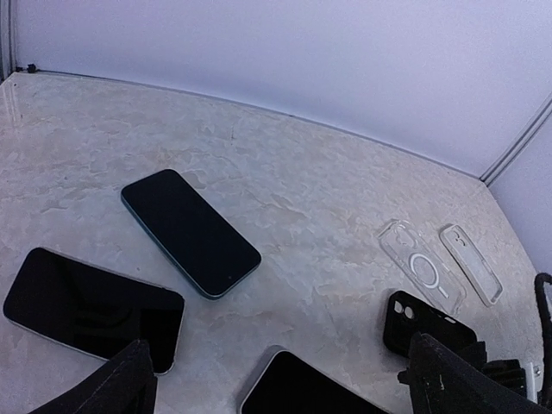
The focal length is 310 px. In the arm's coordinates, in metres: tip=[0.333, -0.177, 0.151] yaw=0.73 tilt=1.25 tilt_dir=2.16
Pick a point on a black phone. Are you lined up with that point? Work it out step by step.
Black phone: at (290, 387)
Where the gripper would land, going straight down: (207, 402)
Offset right in the picture ≈ 0.064 m
Offset up in the picture ≈ 0.016 m
Picture right, in the arm's axes = (cos(yaw), sin(yaw)) = (cos(0.73), sin(0.73)) = (0.745, 0.667)
Picture up, in the arm's axes = (-sin(yaw), cos(yaw)) = (-0.667, 0.745)
Move = offset right · picture right + offset up · picture up = 0.064 · (0.745, 0.667) + 0.016 · (-0.667, 0.745) = (0.037, 0.055) m
Target = tip + move = (0.333, -0.177) + (0.037, 0.055) = (0.370, -0.122) m
Length of the move = √(0.037² + 0.055²) = 0.066 m
Lined up (within 0.02 m)? 0.066 ≥ 0.02, so no
